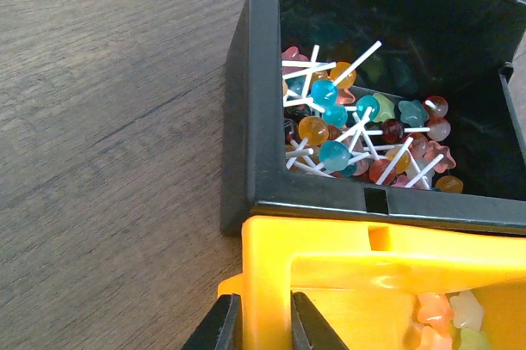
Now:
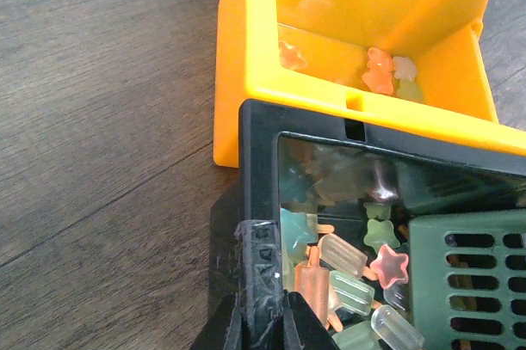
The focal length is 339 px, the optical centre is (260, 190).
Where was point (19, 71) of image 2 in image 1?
out of view
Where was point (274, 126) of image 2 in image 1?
moved
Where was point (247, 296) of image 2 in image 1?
moved
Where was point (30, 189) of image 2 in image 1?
out of view
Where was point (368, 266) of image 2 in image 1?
out of view
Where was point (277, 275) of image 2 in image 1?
moved
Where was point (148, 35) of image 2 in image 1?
[130, 310]
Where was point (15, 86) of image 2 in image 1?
out of view
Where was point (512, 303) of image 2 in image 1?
out of view
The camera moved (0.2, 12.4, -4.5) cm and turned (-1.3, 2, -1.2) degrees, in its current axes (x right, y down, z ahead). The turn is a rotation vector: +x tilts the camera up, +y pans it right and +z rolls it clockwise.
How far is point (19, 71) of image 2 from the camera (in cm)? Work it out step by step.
In image 1: out of view, so can't triangulate
Depth: about 14.7 cm
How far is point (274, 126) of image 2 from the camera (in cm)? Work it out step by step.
In image 1: it moved, so can't triangulate
Depth: about 9.1 cm
